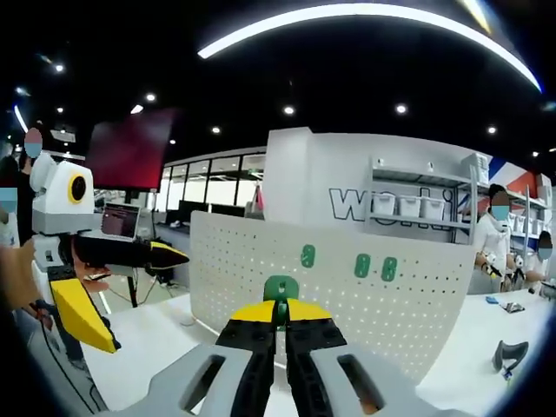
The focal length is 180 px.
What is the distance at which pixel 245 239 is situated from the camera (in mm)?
412

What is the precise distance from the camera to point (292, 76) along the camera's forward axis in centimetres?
213.7

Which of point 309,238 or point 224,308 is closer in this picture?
point 309,238

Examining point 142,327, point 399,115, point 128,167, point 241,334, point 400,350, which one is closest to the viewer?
point 241,334

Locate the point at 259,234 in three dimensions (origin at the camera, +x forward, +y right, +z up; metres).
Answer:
(0.395, -0.046, -0.043)

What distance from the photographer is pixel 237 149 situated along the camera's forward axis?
415.2 cm

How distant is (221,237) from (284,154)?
2.572 meters

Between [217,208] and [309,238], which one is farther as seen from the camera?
[217,208]

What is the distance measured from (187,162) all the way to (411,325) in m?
6.047

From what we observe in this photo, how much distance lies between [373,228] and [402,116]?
1.920 m

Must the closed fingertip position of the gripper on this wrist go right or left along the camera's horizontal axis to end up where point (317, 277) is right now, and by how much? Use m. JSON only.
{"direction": "right", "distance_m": 0.059}

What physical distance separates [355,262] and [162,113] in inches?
31.88

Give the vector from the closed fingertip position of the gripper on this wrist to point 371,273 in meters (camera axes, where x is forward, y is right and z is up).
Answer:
(0.161, 0.151, -0.048)

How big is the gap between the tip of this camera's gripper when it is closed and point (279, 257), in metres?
0.246

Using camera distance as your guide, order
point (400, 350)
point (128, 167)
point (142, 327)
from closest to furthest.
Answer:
point (400, 350) < point (142, 327) < point (128, 167)

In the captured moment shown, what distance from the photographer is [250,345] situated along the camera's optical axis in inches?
2.30

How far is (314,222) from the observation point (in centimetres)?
280.1

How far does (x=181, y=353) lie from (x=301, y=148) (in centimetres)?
279.5

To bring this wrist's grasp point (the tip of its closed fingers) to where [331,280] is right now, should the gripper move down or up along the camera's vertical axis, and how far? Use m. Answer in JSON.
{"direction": "down", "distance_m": 0.067}

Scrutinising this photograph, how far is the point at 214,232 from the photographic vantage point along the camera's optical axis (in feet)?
1.510

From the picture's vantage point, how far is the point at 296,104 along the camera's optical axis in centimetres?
285.4

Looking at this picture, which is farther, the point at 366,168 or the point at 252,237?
the point at 366,168

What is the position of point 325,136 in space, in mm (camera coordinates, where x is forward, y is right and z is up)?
(2777, 737, 1293)

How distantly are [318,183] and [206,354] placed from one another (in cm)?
287.1

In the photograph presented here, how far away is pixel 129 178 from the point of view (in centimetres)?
53.4

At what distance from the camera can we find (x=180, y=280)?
2241mm

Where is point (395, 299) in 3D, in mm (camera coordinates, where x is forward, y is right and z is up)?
(262, 210, -154)
